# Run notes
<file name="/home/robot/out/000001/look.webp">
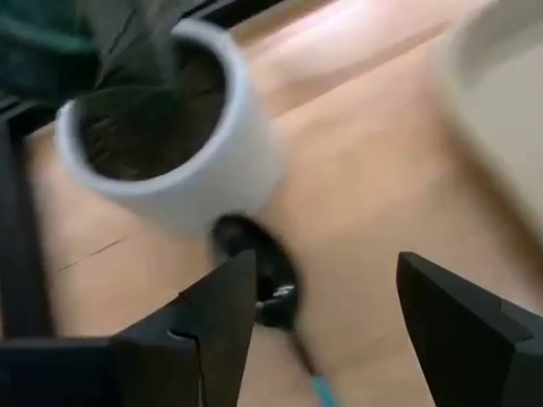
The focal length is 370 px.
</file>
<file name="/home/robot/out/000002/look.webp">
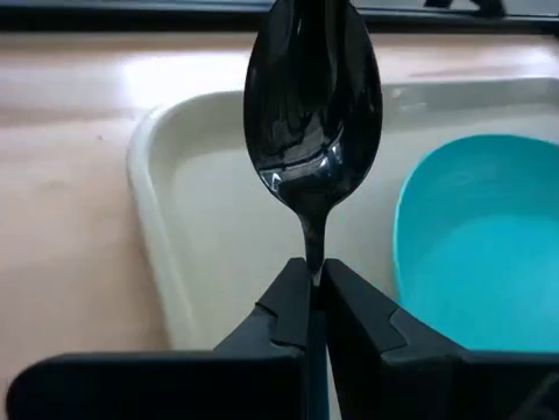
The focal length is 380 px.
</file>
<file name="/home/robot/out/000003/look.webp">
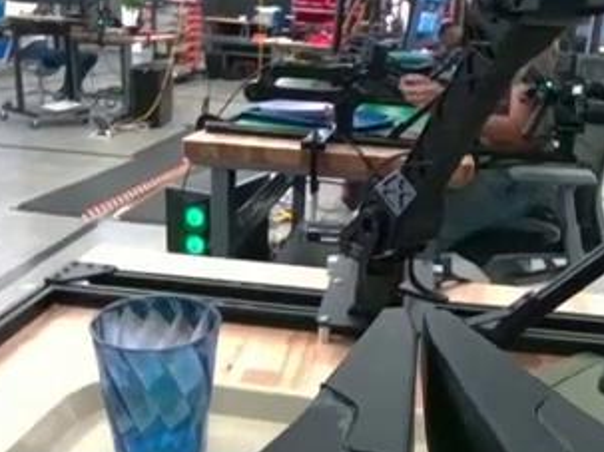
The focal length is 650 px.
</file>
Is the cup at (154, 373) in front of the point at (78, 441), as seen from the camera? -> Yep.
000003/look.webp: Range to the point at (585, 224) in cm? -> Looks like 168.9 cm.
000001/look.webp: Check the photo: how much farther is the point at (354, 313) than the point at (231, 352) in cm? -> Just about 11.5 cm.
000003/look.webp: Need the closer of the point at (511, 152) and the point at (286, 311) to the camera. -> The closer one is the point at (286, 311).
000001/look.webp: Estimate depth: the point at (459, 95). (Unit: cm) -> That's 22.0 cm.
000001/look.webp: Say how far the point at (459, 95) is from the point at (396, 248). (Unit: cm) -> 10.7 cm or so.
